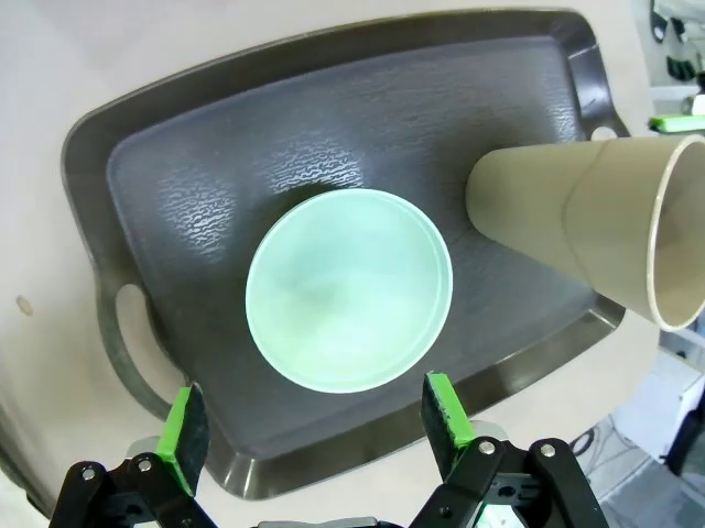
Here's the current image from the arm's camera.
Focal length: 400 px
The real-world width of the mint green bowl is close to 11 cm.
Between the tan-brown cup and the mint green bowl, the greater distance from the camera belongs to the mint green bowl.
